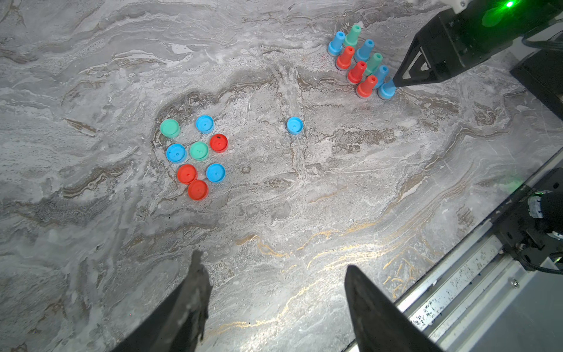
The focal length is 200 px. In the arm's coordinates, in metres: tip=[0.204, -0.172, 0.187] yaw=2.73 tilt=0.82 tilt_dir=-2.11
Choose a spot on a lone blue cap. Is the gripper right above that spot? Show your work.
Lone blue cap: at (295, 125)
Spot straight below the gripper: (260, 253)
Offset right in the image ≈ 0.053 m
Offset up in the image ≈ 0.181 m
Image right, in the arm's axes = (cos(yaw), sin(yaw)) = (cos(2.73), sin(2.73)) = (-0.916, 0.400)
Image up, in the arm's axes = (-sin(yaw), cos(yaw)) = (-0.400, -0.916)
Move = offset right × image right + offset up × image up = 0.053 × (-0.916, 0.400) + 0.181 × (-0.400, -0.916) = (-0.121, -0.145) m
New position = tip + move = (0.204, -0.172) + (-0.121, -0.145) = (0.083, -0.317) m
Distance to move = √((-0.121)² + (-0.145)²) = 0.189 m
Lined up (within 0.02 m)? 0.189 ≥ 0.02, so no
